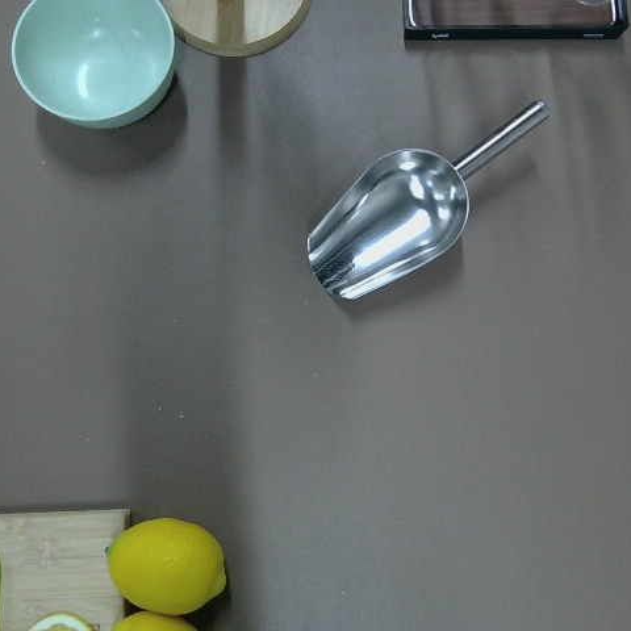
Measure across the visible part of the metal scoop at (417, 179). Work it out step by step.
Real size: about 8.7 cm
Edges: (391, 153), (464, 225)
Size in pixels = sqrt((464 - 391)^2 + (225 - 153)^2) = 103 px
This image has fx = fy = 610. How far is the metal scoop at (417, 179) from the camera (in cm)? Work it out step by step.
Distance from the camera = focal length * real size / size in pixels = 610 * 8.7 / 103 = 51.5 cm
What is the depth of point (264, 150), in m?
0.552
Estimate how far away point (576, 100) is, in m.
0.569
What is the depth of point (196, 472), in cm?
50.6
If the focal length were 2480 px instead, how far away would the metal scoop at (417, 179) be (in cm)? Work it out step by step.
Distance from the camera = focal length * real size / size in pixels = 2480 * 8.7 / 103 = 209.5 cm
